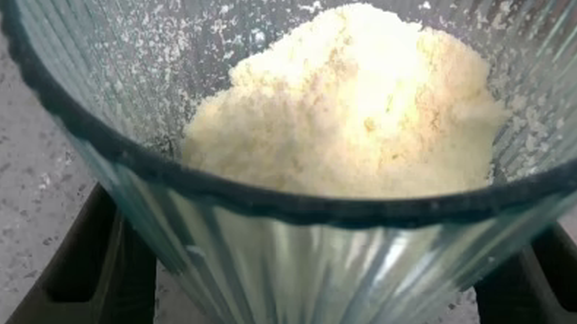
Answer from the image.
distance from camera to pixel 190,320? 0.165 meters
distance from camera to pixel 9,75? 0.222 meters
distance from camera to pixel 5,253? 0.177 meters
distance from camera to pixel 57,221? 0.184 meters
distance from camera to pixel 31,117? 0.210 meters
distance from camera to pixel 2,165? 0.197 meters
